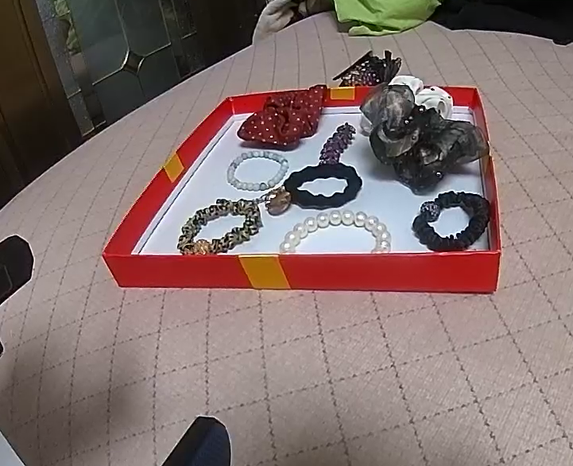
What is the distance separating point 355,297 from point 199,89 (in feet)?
1.616

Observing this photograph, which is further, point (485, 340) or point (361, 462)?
point (485, 340)

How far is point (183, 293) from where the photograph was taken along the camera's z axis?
322mm

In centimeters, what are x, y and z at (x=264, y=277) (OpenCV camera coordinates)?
(-1.4, 2.7, 29.9)

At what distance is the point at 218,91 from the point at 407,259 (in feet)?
1.526

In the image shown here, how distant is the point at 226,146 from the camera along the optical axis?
1.576ft

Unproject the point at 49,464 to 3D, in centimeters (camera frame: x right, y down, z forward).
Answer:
(-15.5, 13.2, 25.3)

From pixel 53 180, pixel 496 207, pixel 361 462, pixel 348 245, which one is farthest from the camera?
pixel 53 180

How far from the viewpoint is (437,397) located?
0.725ft

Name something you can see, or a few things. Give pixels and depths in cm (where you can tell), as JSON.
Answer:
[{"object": "pearl bracelet", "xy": [336, 230]}, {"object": "red tray", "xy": [334, 271], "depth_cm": 28.3}, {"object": "leopard-print bracelet", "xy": [219, 226]}]

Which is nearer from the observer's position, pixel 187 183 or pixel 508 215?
pixel 508 215

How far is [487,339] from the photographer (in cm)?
24.3

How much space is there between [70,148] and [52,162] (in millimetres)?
50

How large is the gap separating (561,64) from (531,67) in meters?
0.057

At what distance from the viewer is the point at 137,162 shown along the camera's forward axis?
51.2 cm

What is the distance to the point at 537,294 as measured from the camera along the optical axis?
261 mm

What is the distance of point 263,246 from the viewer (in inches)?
13.31

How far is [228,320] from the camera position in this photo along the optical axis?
0.293 metres
